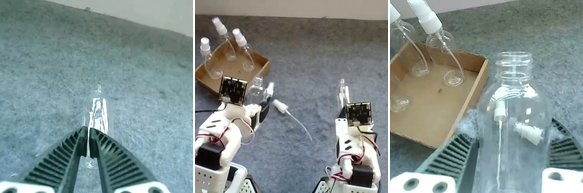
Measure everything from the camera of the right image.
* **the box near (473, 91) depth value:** 256 mm
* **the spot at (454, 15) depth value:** 416 mm
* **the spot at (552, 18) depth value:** 389 mm
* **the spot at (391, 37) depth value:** 259 mm
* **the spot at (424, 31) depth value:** 394 mm
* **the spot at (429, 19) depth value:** 214 mm
